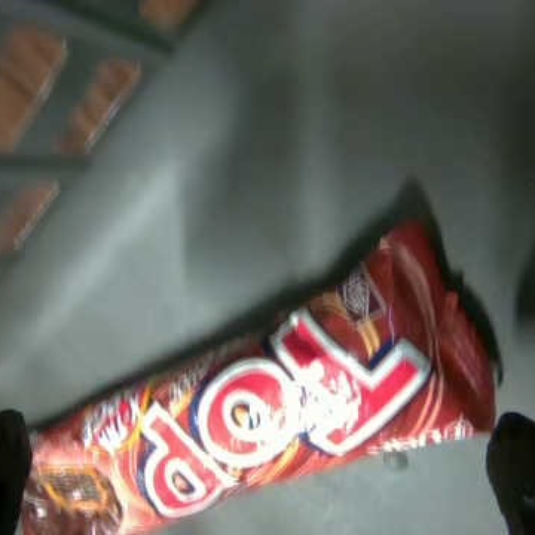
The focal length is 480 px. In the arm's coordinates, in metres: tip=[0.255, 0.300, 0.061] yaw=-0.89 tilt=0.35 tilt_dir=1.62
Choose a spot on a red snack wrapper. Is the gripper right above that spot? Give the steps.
Red snack wrapper: pixel (361, 381)
Going straight down, the gripper lands at: (275, 390)
Gap right in the picture ≈ 0.020 m
Gap up in the picture ≈ 0.006 m
Picture right, in the arm's axes = (cos(yaw), sin(yaw)) = (cos(-0.89), sin(-0.89)) = (0.629, -0.777)
Picture up, in the arm's axes = (-sin(yaw), cos(yaw)) = (0.777, 0.629)
Move = gap right × picture right + gap up × picture up = 0.020 × (0.629, -0.777) + 0.006 × (0.777, 0.629) = (0.017, -0.012) m
New position = tip + move = (0.255, 0.300) + (0.017, -0.012) = (0.272, 0.288) m
Distance to move = √(0.017² + (-0.012)²) = 0.021 m
Lined up (within 0.02 m)? 0.021 ≥ 0.02, so no
